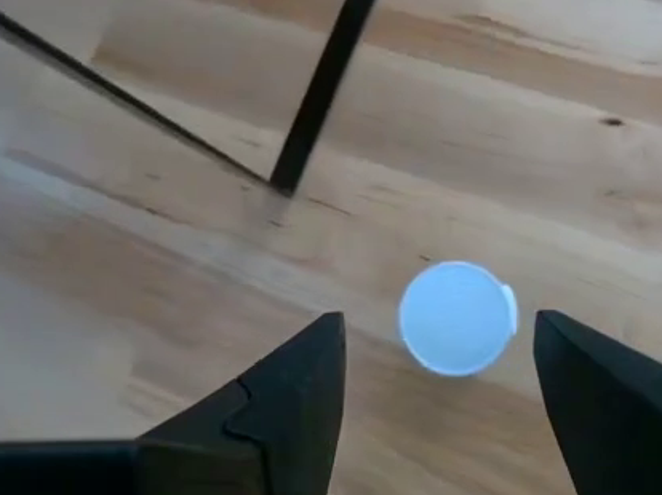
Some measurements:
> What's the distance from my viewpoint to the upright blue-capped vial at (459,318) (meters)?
About 0.118 meters from the camera.
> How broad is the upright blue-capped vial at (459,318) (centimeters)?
Around 2.6 centimeters, I'd say.
